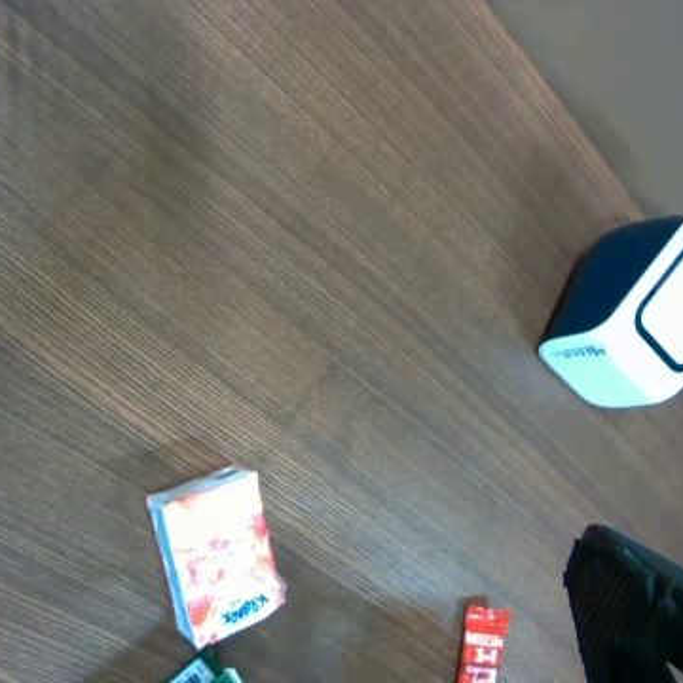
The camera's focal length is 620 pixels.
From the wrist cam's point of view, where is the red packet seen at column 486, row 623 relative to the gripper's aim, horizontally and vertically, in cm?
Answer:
right 14.6, down 27.6
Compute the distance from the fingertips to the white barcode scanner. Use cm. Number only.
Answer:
39.7
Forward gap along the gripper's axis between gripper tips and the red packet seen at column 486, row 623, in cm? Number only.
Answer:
21.5
